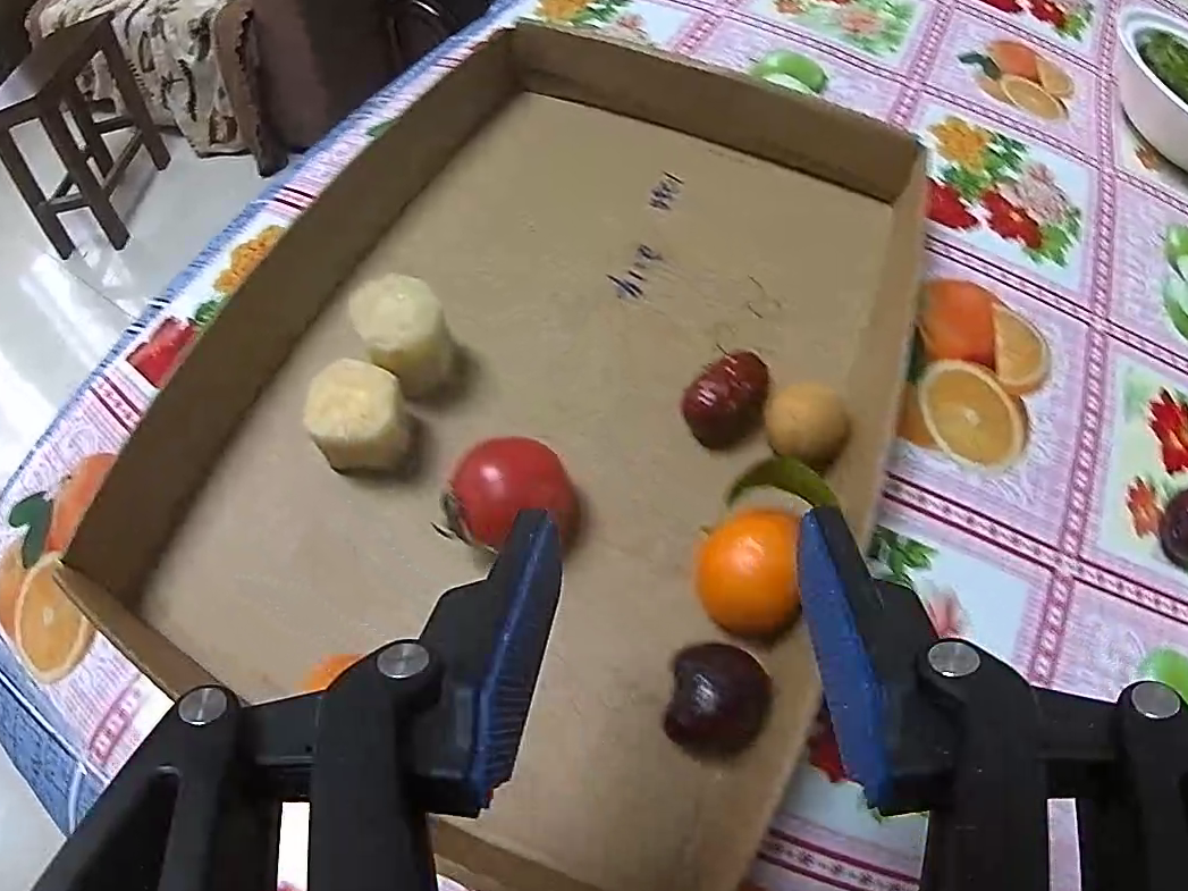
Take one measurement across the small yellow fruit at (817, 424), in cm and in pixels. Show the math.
True span: about 2.7 cm
Opposite edges: (766, 406), (847, 435)
Span in pixels = sqrt((847 - 766)^2 + (435 - 406)^2) = 86 px
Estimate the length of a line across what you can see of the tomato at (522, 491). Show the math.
True span: about 3.6 cm
Opposite edges: (443, 497), (573, 488)
Span in pixels = sqrt((573 - 443)^2 + (497 - 488)^2) = 130 px
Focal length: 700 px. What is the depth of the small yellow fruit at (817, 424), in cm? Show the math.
Distance = focal length * true span / span in pixels = 700 * 2.7 / 86 = 22.0 cm
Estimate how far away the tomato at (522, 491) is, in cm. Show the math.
Distance = focal length * true span / span in pixels = 700 * 3.6 / 130 = 19.4 cm
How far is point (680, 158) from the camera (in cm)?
30.5
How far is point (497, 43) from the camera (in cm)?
30.2
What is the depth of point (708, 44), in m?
0.368
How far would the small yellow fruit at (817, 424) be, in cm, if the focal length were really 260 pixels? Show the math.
Distance = focal length * true span / span in pixels = 260 * 2.7 / 86 = 8.2 cm
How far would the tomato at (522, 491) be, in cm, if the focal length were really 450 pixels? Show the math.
Distance = focal length * true span / span in pixels = 450 * 3.6 / 130 = 12.5 cm
